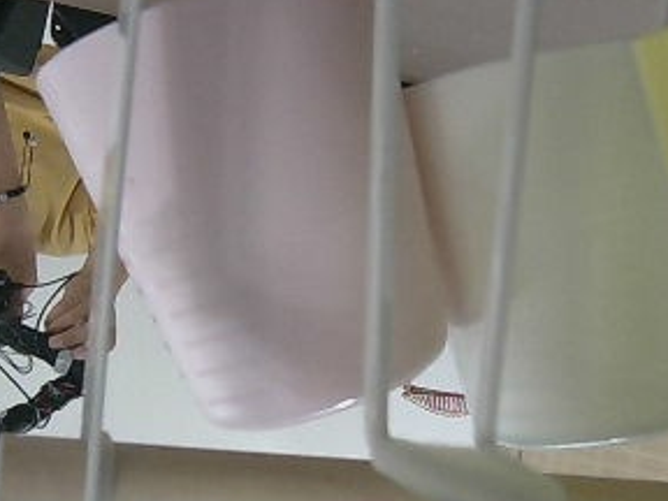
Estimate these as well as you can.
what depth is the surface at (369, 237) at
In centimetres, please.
20.4 centimetres

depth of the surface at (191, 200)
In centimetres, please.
20.8 centimetres

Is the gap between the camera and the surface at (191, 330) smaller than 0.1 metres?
No

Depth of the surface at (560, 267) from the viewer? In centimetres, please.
22.8 centimetres

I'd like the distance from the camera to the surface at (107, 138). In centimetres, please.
21.3 centimetres

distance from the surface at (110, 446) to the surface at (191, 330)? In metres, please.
0.046 metres

